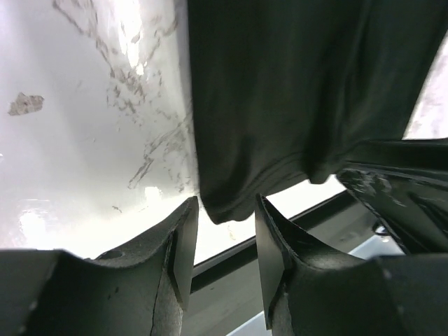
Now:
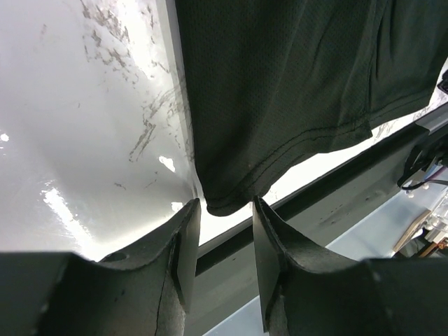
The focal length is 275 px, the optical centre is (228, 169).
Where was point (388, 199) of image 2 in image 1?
[362, 241]
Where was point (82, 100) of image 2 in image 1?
[98, 136]
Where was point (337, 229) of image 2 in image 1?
hidden
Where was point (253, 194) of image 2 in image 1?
moved
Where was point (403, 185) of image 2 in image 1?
[376, 230]
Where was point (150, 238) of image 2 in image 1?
on the gripper
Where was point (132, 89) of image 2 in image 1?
[138, 130]
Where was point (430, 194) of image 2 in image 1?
hidden
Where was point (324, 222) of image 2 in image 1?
hidden
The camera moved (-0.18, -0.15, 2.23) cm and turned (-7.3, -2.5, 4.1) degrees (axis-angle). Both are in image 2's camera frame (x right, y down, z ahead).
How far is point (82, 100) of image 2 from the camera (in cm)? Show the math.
In image 1: (98, 136)
Lens distortion: small
With the camera's turn undone = (98, 136) rotated by (7.3, 2.5, -4.1) degrees = (107, 110)
Disparity in x = 107 - 82 = 25 px
Pixels from centre = 107 - 228 = -121 px
Depth = (focal length * move right - pixels from centre * move ahead) / disparity = (275 * (-0.18) - (-121) * 2.23) / 25 = (-49.5 - (-269.83)) / 25 = 220.33 / 25 = 8.8 cm
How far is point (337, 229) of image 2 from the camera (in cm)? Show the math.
In image 1: hidden, so can't triangulate
Estimated depth: about 34.1 cm
